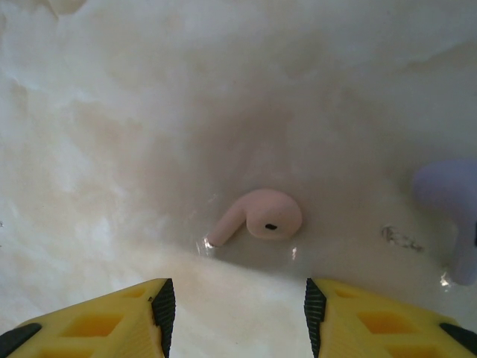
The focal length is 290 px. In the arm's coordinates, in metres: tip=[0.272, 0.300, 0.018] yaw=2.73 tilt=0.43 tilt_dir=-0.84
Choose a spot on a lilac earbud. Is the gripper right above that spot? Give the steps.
Lilac earbud: pixel (446, 195)
Going straight down, the gripper lands at: (250, 278)
Error right in the picture ≈ 0.050 m
Error up in the picture ≈ 0.038 m
Picture right, in the arm's axes = (cos(yaw), sin(yaw)) = (cos(2.73), sin(2.73)) = (-0.916, 0.400)
Picture up, in the arm's axes = (-sin(yaw), cos(yaw)) = (-0.400, -0.916)
Move = error right * picture right + error up * picture up = 0.050 * (-0.916, 0.400) + 0.038 * (-0.400, -0.916) = (-0.061, -0.015) m
Goal = tip + move = (0.272, 0.300) + (-0.061, -0.015) = (0.211, 0.285) m
Distance to move = sqrt((-0.061)^2 + (-0.015)^2) = 0.063 m
Lined up (within 0.02 m)? 0.063 >= 0.02, so no
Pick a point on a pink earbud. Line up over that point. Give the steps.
Pink earbud: pixel (257, 216)
Going straight down, the gripper lands at: (250, 278)
Error right in the picture ≈ 0.004 m
Error up in the picture ≈ 0.026 m
Picture right, in the arm's axes = (cos(yaw), sin(yaw)) = (cos(2.73), sin(2.73)) = (-0.916, 0.400)
Picture up, in the arm's axes = (-sin(yaw), cos(yaw)) = (-0.400, -0.916)
Move = error right * picture right + error up * picture up = 0.004 * (-0.916, 0.400) + 0.026 * (-0.400, -0.916) = (-0.014, -0.022) m
Goal = tip + move = (0.272, 0.300) + (-0.014, -0.022) = (0.258, 0.278) m
Distance to move = sqrt((-0.014)^2 + (-0.022)^2) = 0.026 m
Lined up before the move (within 0.02 m)? 0.026 >= 0.02, so no
